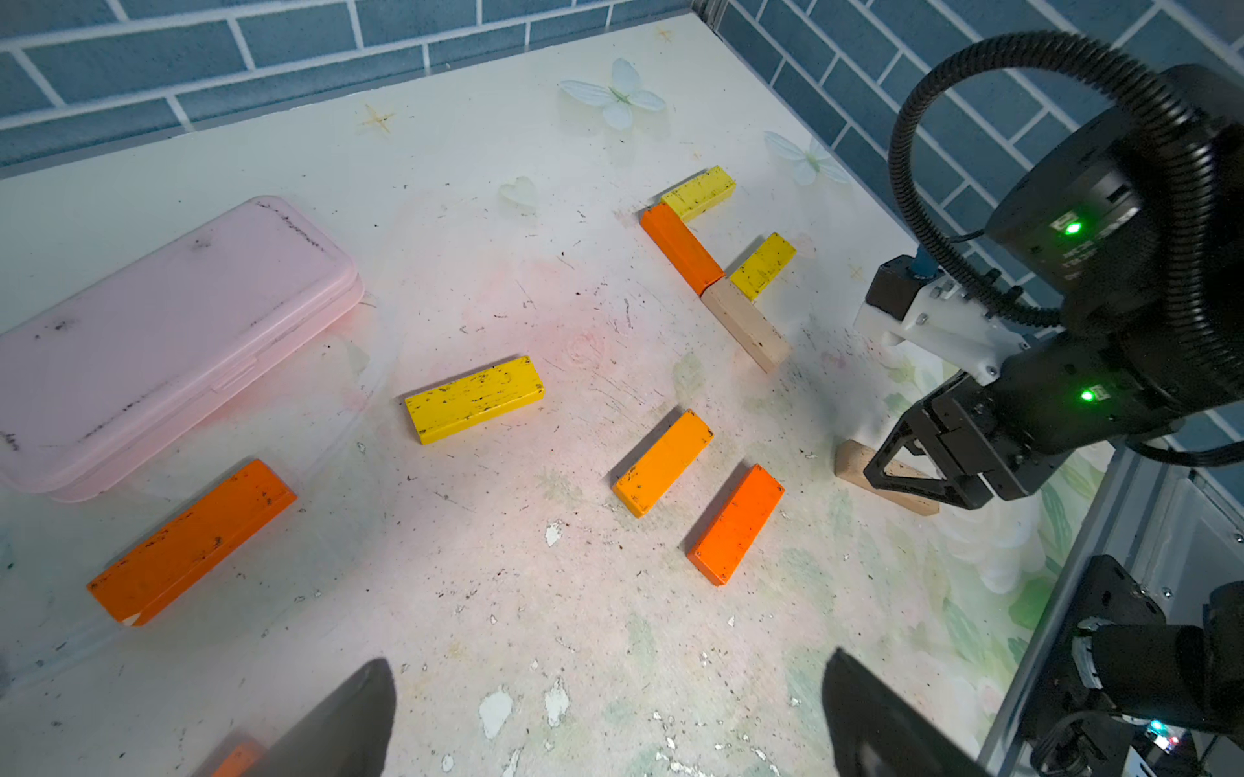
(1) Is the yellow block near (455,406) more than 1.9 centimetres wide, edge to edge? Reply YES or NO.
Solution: YES.
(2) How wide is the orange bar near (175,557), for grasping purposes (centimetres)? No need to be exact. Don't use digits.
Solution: Three centimetres.
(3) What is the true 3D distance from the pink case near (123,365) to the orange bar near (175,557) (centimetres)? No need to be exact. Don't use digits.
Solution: Ten centimetres.
